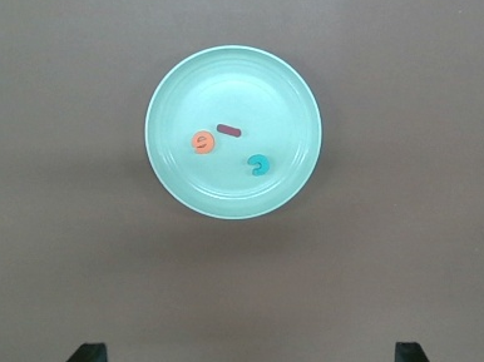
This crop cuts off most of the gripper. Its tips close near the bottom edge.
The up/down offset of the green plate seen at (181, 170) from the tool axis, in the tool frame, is 2.6 cm up.
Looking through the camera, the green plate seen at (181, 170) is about 56.1 cm away.
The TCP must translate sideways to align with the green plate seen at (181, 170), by 10.9 cm left.
